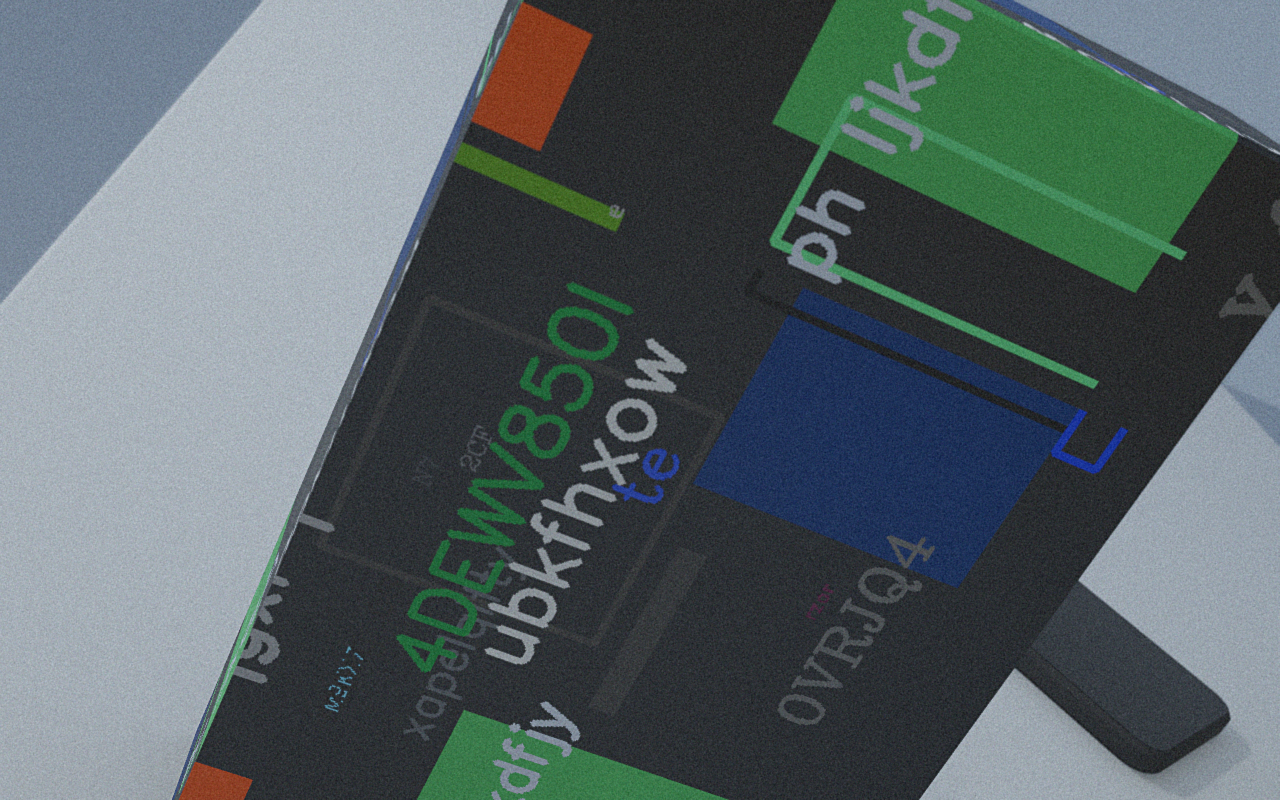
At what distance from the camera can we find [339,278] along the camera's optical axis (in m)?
0.426

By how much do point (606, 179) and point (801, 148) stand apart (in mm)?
23

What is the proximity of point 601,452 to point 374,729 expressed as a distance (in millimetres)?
55

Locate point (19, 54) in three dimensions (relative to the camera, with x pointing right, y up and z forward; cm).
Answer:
(-127.1, 70.8, 289.8)

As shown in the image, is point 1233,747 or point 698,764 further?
point 1233,747

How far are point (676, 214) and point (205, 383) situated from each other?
0.208 m

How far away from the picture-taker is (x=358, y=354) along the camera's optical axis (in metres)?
0.207

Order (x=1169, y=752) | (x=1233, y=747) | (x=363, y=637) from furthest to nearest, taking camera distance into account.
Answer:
(x=1233, y=747), (x=1169, y=752), (x=363, y=637)

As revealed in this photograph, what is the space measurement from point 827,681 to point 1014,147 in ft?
0.260

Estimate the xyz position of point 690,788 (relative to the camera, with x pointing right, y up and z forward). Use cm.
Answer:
(0.7, -5.7, 20.7)

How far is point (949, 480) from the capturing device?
18.5 centimetres

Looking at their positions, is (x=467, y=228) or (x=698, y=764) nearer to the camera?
(x=467, y=228)

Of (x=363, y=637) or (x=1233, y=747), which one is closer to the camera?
(x=363, y=637)

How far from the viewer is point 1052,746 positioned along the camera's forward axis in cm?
37.8

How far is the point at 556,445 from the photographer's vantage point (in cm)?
18.0

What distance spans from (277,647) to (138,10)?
11.805 feet

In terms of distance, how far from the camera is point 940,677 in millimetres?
200

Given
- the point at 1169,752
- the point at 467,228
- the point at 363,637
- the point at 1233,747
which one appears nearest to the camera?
the point at 467,228

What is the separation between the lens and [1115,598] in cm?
48.7

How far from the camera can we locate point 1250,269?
6.83 inches

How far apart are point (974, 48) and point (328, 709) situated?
0.122 meters

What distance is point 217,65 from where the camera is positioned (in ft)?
1.756

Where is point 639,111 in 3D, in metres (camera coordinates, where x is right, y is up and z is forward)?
(0.000, 0.033, 0.161)
